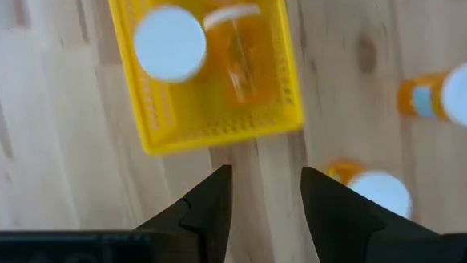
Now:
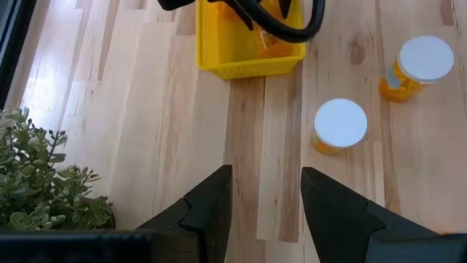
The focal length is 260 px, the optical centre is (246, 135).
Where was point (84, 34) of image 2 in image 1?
out of view
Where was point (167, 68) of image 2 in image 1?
[108, 121]
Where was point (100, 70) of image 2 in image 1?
[4, 141]
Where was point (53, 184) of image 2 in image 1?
out of view
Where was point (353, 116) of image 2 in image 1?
[392, 193]
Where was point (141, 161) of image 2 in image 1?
hidden
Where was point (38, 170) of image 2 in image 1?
out of view
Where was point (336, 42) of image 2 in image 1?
[337, 42]
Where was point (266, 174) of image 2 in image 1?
[278, 234]
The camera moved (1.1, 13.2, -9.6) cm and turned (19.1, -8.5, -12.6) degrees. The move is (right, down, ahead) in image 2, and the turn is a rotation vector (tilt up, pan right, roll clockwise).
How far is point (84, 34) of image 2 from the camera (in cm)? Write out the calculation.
Match in image 1: out of view, so can't triangulate
Estimated depth ≈ 37.3 cm
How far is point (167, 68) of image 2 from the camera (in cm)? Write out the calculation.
Match in image 1: (108, 121)
Lens distortion: small
Corrected for the turn = (108, 121) rotated by (-19.1, 8.5, 12.6) degrees = (149, 182)
Parallax in y = 182 - 68 = 114 px
Pixels from centre = 182 - 135 = 47 px
Depth = (focal length · move down - pixels from centre · move ahead) / parallax = (260 · 13.2 - 47 · (-9.6)) / 114 = (3432 - (-451.2)) / 114 = 3883.2 / 114 = 34.1 cm
